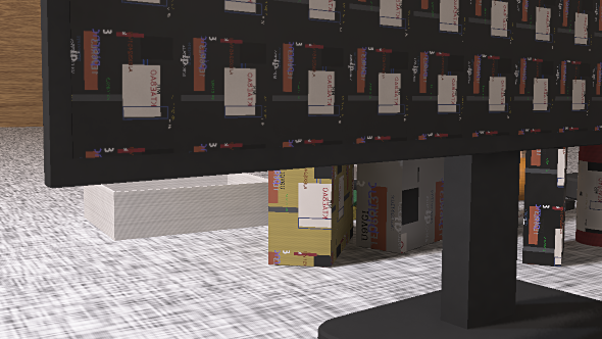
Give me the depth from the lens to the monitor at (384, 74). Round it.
roughly 40 cm
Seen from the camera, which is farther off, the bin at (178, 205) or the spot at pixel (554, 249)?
the bin at (178, 205)
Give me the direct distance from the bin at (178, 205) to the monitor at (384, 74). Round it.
roughly 50 cm
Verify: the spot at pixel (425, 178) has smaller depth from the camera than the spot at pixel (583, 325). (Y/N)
N
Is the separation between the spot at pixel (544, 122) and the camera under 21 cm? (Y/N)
N
